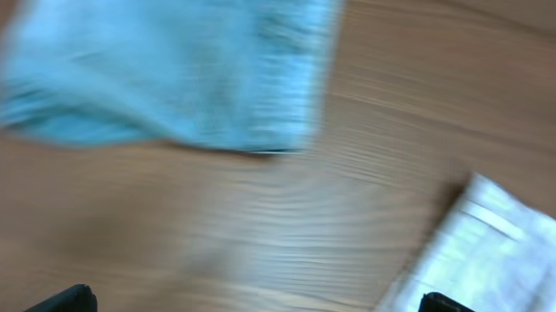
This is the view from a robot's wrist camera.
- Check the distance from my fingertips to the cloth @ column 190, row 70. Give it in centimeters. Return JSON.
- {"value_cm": 26.0}
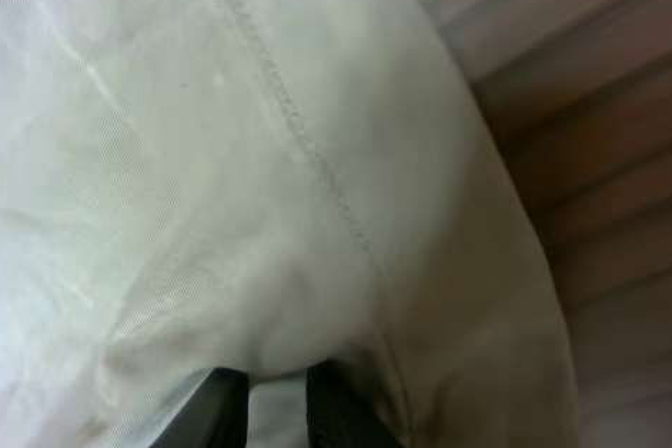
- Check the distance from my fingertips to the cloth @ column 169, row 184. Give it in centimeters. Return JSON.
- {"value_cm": 4.6}
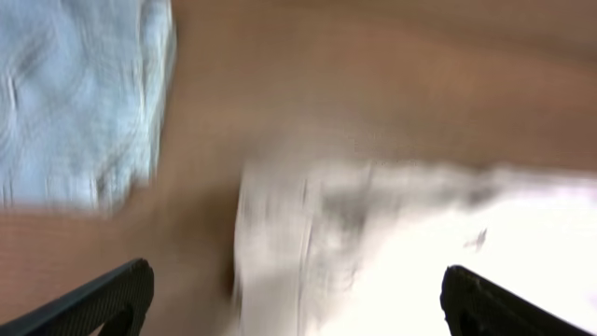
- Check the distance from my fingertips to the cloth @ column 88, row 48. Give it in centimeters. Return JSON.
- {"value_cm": 27.9}
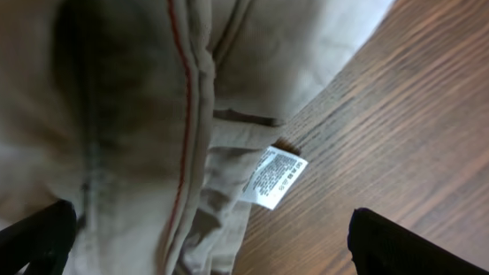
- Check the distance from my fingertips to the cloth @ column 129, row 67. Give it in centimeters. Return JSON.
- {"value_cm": 7.8}
